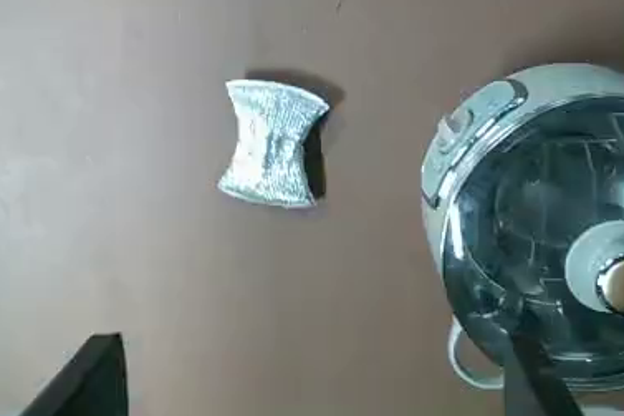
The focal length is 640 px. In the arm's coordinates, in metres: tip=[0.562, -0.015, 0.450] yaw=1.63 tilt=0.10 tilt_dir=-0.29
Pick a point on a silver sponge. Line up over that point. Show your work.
Silver sponge: at (270, 143)
Spot straight below the gripper: (364, 75)
Error right in the picture: about -0.086 m
Error up in the picture: about -0.059 m
Picture right, in the arm's axes = (cos(yaw), sin(yaw)) = (cos(1.63), sin(1.63)) = (-0.059, 0.998)
Picture up, in the arm's axes = (-sin(yaw), cos(yaw)) = (-0.998, -0.059)
Move = error right * picture right + error up * picture up = -0.086 * (-0.059, 0.998) + (-0.059) * (-0.998, -0.059) = (0.064, -0.082) m
New position = tip + move = (0.562, -0.015) + (0.064, -0.082) = (0.626, -0.097) m
Length of the move = sqrt(0.064^2 + (-0.082)^2) = 0.104 m
Lined up before the move (within 0.02 m)? 0.104 >= 0.02, so no
